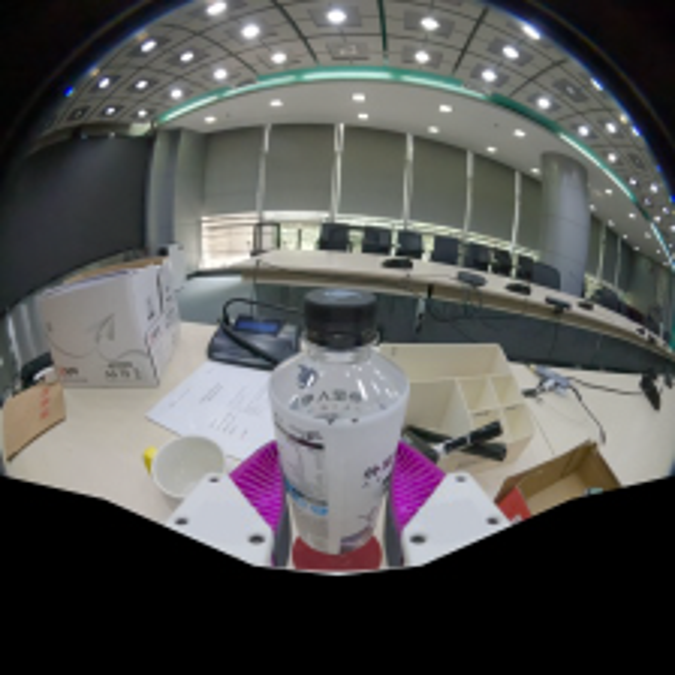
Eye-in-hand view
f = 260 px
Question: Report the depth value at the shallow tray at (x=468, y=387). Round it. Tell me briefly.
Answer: Maybe 35 cm.

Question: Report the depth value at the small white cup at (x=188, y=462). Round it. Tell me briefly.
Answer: Maybe 22 cm.

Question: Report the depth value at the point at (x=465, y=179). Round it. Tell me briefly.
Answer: Maybe 411 cm.

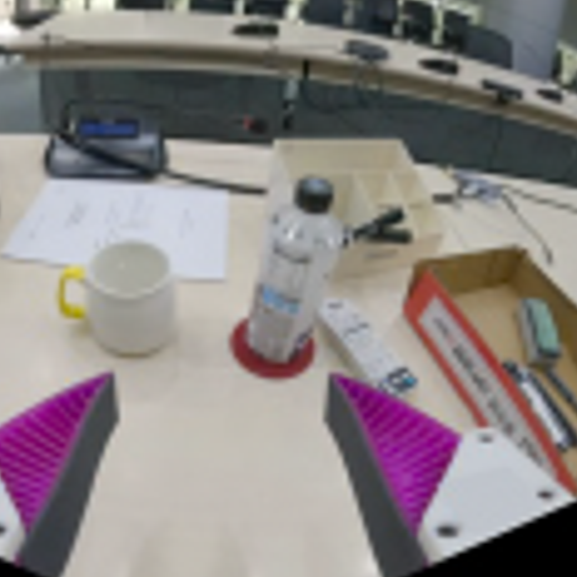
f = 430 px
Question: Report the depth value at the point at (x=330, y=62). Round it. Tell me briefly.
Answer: Maybe 164 cm.

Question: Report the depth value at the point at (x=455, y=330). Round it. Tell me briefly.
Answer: Maybe 46 cm.

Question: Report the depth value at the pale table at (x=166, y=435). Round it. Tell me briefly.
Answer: Maybe 36 cm.

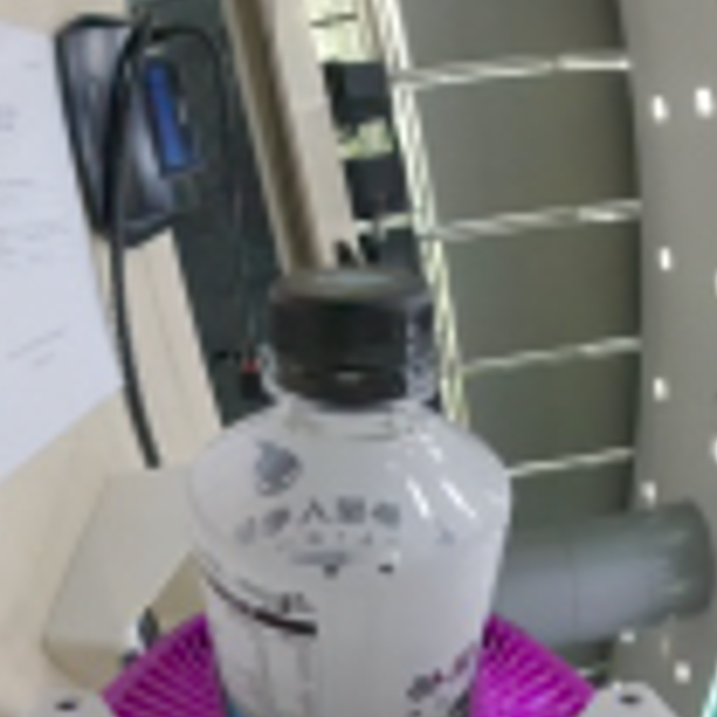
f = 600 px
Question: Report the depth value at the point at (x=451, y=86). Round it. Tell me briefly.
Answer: Maybe 451 cm.

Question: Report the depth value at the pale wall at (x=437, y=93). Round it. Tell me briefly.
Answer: Maybe 454 cm.

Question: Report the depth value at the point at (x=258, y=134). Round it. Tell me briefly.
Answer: Maybe 151 cm.

